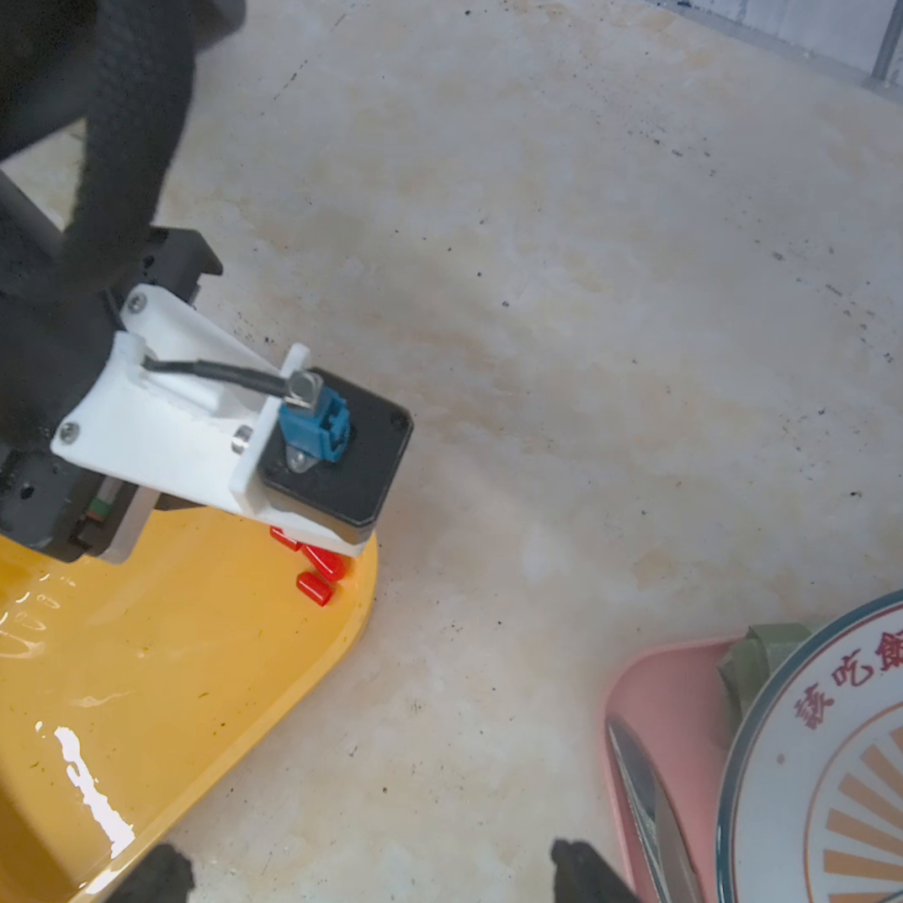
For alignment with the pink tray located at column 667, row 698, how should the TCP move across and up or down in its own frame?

Right by 122 mm, then down by 77 mm

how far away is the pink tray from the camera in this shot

237 mm

